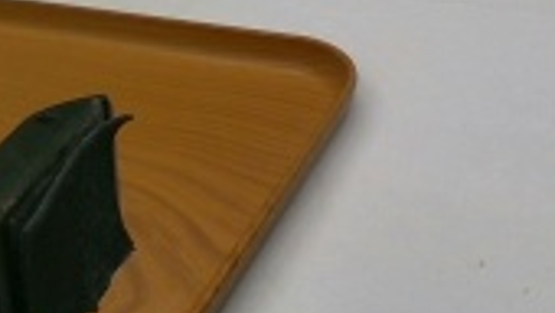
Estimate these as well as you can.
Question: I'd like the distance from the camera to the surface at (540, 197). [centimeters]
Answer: roughly 22.5 centimeters

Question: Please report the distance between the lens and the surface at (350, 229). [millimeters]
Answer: roughly 217 millimeters

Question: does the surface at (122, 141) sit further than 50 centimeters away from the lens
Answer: no

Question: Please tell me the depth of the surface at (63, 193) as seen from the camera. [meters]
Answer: roughly 0.082 meters

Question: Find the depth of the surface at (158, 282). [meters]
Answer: roughly 0.201 meters

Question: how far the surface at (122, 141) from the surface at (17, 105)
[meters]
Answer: roughly 0.053 meters

